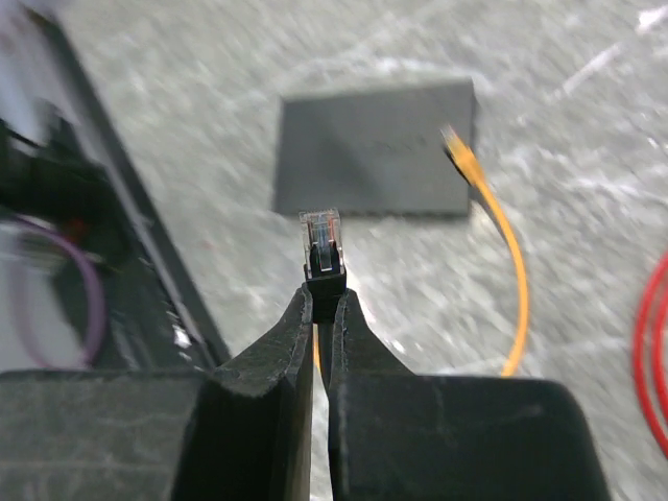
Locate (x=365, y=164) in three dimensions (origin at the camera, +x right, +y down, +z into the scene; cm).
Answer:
(1.9, -6.5, 31.8)

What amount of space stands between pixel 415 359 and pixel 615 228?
16.7 centimetres

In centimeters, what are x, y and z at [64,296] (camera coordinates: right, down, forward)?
(-30.5, 5.3, 44.6)

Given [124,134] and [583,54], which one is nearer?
[583,54]

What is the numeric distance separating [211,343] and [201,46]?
1.001ft

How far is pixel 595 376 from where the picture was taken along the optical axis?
27.0 cm

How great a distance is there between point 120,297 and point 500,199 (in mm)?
375

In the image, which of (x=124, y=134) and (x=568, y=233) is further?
(x=124, y=134)

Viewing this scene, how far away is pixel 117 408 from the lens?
3.2 centimetres

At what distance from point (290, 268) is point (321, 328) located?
0.246 metres

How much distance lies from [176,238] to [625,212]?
381mm

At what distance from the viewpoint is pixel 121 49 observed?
471mm

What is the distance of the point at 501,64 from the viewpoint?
12.47 inches

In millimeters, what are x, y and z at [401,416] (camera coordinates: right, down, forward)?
(5, 13, 32)

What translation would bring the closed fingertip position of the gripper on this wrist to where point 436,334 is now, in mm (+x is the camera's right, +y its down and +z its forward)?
(77, 46, 160)

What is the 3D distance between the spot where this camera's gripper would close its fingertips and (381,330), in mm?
185

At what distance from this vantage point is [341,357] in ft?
0.279

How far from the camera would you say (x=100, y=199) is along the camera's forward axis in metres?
0.445

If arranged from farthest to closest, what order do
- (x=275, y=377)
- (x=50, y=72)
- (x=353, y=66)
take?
(x=50, y=72) > (x=353, y=66) > (x=275, y=377)

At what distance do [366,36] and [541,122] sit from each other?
0.168 metres

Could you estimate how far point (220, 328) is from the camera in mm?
376

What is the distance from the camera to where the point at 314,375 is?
0.099 meters

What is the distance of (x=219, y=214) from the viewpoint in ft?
1.289

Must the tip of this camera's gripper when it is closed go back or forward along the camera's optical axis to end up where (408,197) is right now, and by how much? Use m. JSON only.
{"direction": "forward", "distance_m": 0.154}

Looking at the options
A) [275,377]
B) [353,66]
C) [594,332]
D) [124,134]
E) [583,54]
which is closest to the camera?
[275,377]

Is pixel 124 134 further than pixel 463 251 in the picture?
Yes

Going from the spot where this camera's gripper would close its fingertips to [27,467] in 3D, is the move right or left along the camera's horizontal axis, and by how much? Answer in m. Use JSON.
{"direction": "left", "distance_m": 0.018}
